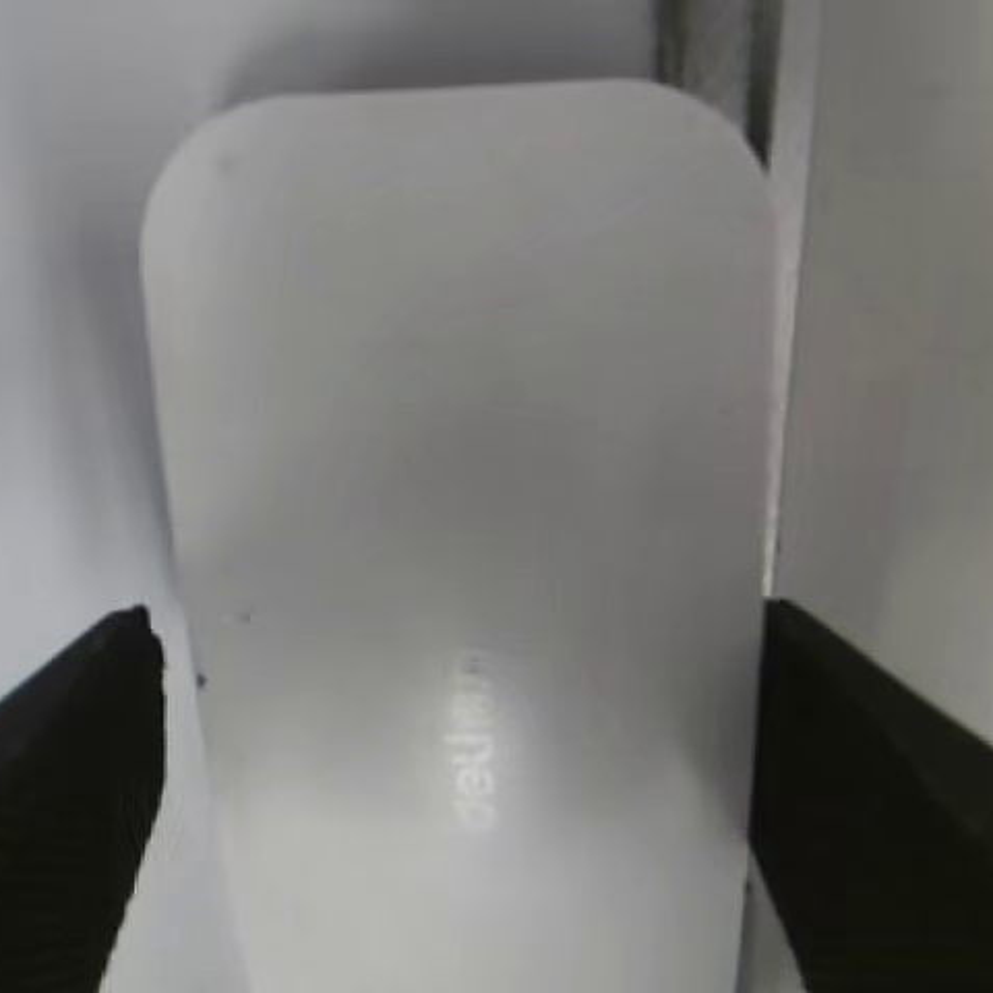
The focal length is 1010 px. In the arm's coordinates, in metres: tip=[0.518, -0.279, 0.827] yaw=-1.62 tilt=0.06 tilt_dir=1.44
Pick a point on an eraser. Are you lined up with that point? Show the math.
Eraser: pixel (460, 518)
Going straight down, the gripper lands at: (443, 672)
Gap right in the picture ~ 0.002 m
Gap up in the picture ~ 0.026 m
Picture right, in the arm's axes = (cos(yaw), sin(yaw)) = (cos(-1.62), sin(-1.62)) = (-0.049, -0.999)
Picture up, in the arm's axes = (-sin(yaw), cos(yaw)) = (0.999, -0.049)
Move = gap right * picture right + gap up * picture up = 0.002 * (-0.049, -0.999) + 0.026 * (0.999, -0.049) = (0.026, -0.003) m
Target = tip + move = (0.518, -0.279) + (0.026, -0.003) = (0.544, -0.282) m
Length of the move = sqrt(0.026**2 + (-0.003)**2) = 0.026 m
Lined up (within 0.02 m)? 0.026 >= 0.02, so no
